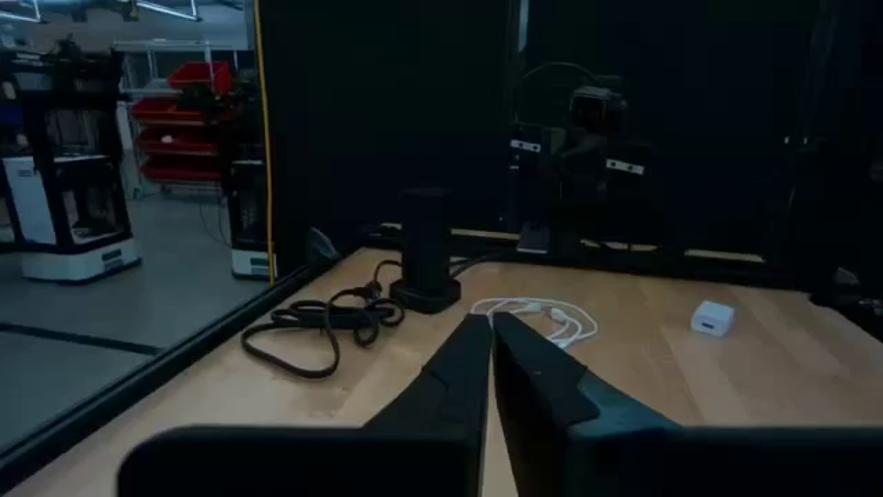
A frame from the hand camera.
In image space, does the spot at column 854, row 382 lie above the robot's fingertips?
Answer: No.
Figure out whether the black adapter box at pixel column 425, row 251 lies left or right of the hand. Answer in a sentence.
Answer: Relative to the gripper, the black adapter box at pixel column 425, row 251 is on the left.
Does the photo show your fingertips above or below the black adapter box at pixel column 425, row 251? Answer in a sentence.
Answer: The fingertips appear below the black adapter box at pixel column 425, row 251 in the photo.
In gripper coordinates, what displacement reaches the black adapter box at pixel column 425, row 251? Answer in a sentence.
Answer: Using the gripper's own axes, the move from the fingertips to the black adapter box at pixel column 425, row 251 is 0.036 m left, 0.133 m down and 0.426 m forward.
